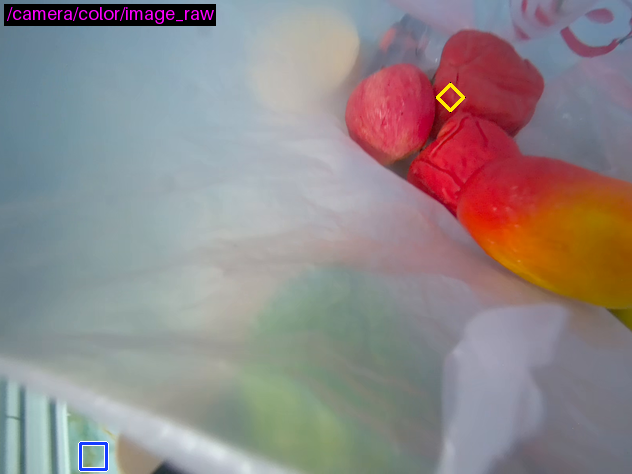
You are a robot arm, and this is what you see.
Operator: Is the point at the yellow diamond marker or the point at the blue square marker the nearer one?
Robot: The point at the yellow diamond marker
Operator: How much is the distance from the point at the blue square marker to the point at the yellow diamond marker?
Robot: Around 36.5 cm
